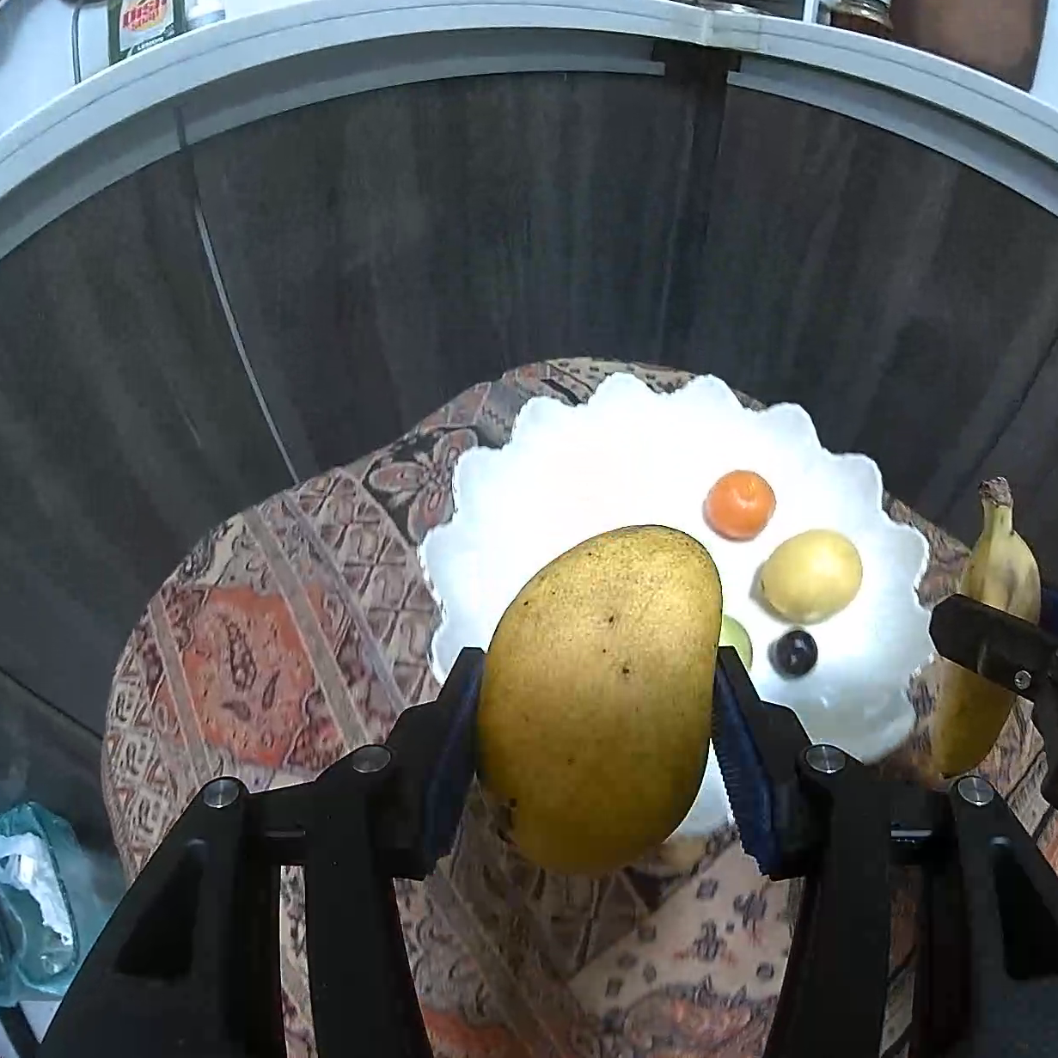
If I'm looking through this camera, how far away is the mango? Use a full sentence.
The image puts the mango at a depth of 9.0 centimetres.
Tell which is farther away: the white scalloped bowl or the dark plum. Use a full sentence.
Out of the white scalloped bowl and the dark plum, the one further from the camera is the white scalloped bowl.
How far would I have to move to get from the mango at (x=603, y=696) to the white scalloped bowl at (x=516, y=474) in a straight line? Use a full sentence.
As the crow flies, the mango to the white scalloped bowl is 24.1 centimetres.
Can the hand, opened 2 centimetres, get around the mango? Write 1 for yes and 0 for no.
0
